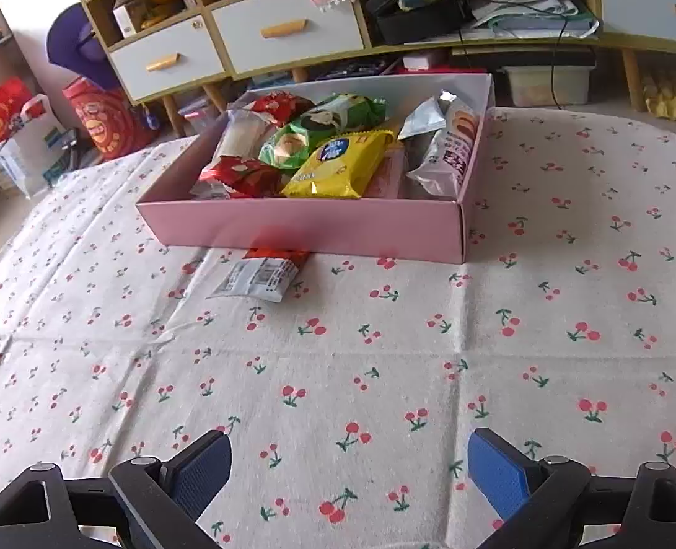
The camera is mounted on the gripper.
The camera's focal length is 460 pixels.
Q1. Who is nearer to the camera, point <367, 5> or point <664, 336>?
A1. Point <664, 336>

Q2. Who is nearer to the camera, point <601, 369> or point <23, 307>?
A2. Point <601, 369>

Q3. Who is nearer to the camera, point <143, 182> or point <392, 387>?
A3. Point <392, 387>

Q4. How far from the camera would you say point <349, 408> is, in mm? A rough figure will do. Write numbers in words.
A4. Two hundred twenty-one millimetres

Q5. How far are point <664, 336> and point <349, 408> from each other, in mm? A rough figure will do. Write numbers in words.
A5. One hundred seventy millimetres

